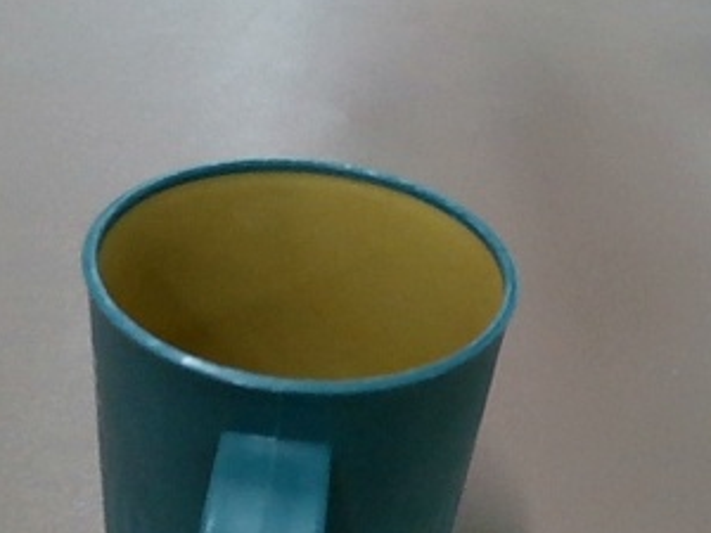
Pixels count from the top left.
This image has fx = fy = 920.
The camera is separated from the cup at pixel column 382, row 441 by 15 cm.
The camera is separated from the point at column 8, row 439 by 25 cm.
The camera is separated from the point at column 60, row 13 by 58 cm.
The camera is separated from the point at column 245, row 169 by 21 cm.
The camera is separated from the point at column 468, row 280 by 19 cm.
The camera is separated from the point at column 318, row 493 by 14 cm.
